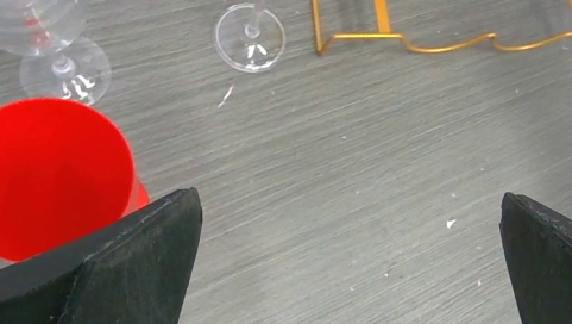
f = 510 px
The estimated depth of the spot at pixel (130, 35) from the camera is 0.47m.
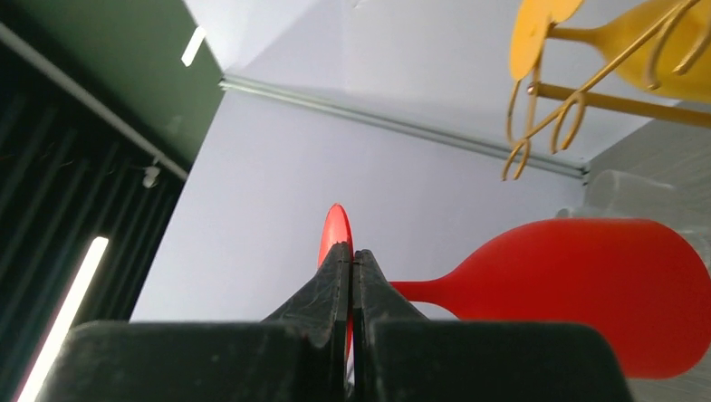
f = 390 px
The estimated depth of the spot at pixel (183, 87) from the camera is 1.88m.
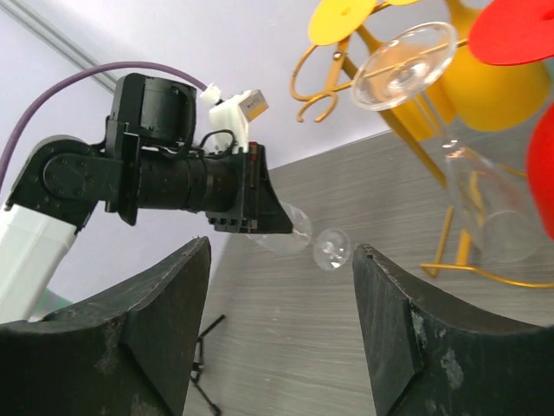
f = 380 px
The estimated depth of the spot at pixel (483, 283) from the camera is 0.45m.
